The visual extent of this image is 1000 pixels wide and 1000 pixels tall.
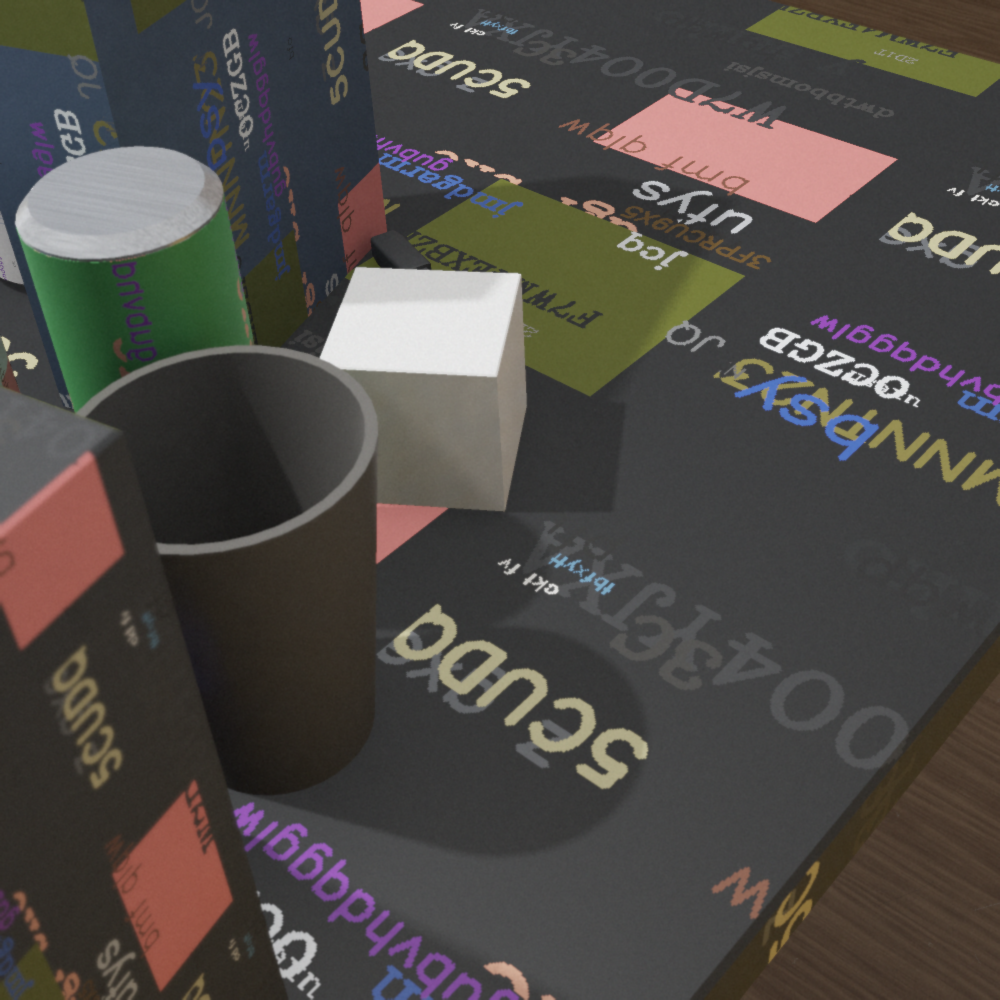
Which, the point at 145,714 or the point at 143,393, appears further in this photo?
the point at 143,393

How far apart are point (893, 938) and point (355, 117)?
0.93 metres

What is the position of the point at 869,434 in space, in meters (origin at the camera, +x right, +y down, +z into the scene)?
(0.127, -0.022, 0.482)

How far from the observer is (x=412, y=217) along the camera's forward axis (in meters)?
0.60

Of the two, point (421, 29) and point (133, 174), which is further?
point (421, 29)

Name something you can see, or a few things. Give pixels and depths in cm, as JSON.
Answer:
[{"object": "cube", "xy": [437, 380], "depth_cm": 42.8}]

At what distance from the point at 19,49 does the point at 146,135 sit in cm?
4.2

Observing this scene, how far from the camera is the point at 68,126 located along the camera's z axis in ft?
1.39

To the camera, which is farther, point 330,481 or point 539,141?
point 539,141

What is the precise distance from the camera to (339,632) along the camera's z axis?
1.135 feet

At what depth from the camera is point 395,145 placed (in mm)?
651

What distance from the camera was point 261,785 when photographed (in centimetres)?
37.8

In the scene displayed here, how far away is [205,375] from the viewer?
36.2cm

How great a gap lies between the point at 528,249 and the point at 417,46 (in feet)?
0.68

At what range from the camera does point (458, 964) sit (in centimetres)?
34.2

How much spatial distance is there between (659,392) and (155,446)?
0.20 meters

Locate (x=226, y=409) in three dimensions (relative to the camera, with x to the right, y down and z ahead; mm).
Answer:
(-72, -24, 369)

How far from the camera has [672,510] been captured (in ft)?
1.50
